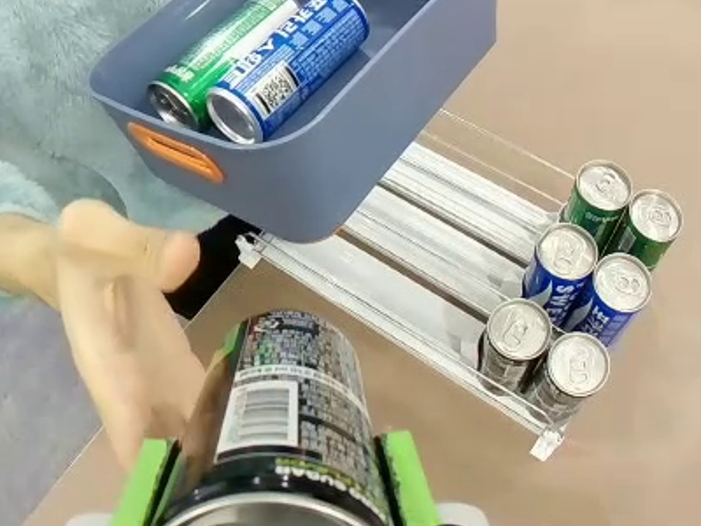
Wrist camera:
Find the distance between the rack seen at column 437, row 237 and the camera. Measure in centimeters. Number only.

66.8

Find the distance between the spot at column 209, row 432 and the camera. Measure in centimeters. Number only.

12.2

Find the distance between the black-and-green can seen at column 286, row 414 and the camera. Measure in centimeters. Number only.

12.2

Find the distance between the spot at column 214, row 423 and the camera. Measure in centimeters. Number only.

12.6

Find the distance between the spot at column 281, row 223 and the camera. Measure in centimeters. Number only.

41.9

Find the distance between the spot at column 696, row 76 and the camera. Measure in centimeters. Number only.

75.0

